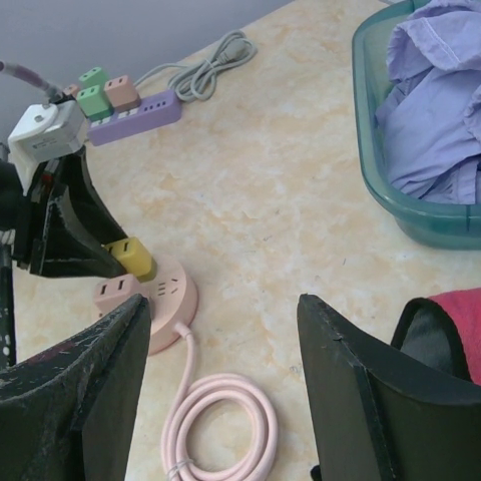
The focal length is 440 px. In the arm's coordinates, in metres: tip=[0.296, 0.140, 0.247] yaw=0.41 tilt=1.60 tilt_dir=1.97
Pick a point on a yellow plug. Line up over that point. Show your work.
Yellow plug: pixel (126, 250)
Spot straight below the gripper: (318, 475)
Gap right in the image ≈ -0.152 m
Gap up in the image ≈ 0.194 m
Image right, in the arm's axes = (cos(yaw), sin(yaw)) = (cos(0.41), sin(0.41)) = (0.917, 0.399)
Image up, in the arm's axes = (-sin(yaw), cos(yaw)) = (-0.399, 0.917)
Move = gap right × image right + gap up × image up = -0.152 × (0.917, 0.399) + 0.194 × (-0.399, 0.917) = (-0.217, 0.117) m
Target = tip + move = (0.296, 0.140) + (-0.217, 0.117) = (0.079, 0.257) m
Distance to move = √((-0.217)² + 0.117²) = 0.247 m
Lined up to begin with (within 0.02 m)? 0.247 ≥ 0.02, so no
